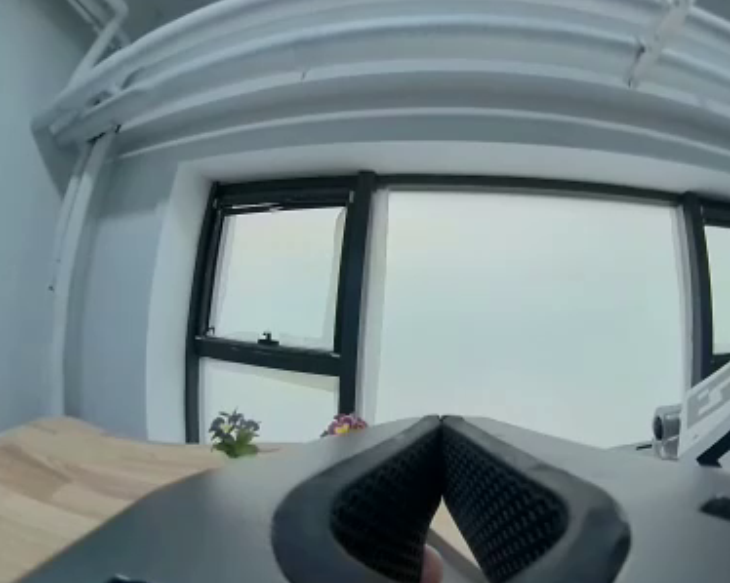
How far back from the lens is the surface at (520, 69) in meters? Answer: 0.795 m
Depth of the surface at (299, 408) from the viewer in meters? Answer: 1.399 m
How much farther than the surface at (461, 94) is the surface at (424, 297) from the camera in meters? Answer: 0.307 m
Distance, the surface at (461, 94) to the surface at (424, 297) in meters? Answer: 0.890 m
